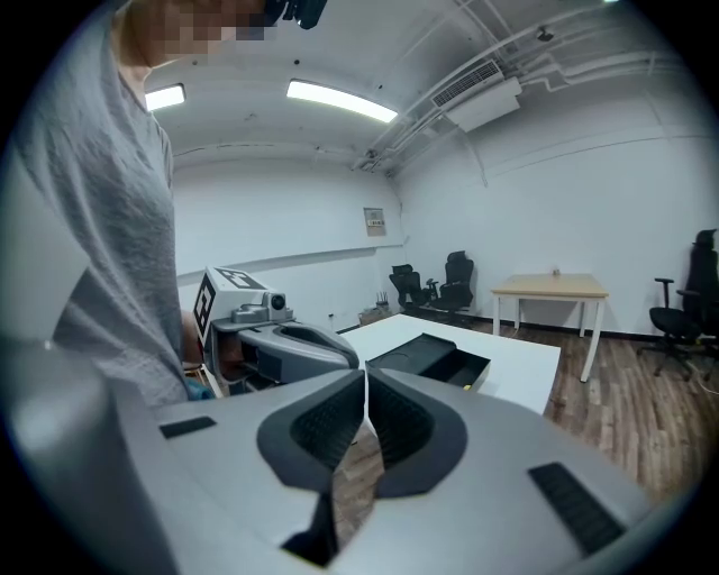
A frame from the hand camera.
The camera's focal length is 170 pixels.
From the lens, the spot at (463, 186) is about two hundred one centimetres away.
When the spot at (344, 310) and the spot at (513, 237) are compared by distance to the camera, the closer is the spot at (513, 237).
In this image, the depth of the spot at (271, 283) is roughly two hundred seventeen centimetres.
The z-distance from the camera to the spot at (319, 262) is two hundred fifty-one centimetres.
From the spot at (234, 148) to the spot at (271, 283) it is one hundred ninety-six centimetres.
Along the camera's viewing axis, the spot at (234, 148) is one hundred fifty-six centimetres out.
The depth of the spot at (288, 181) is two hundred eighteen centimetres.
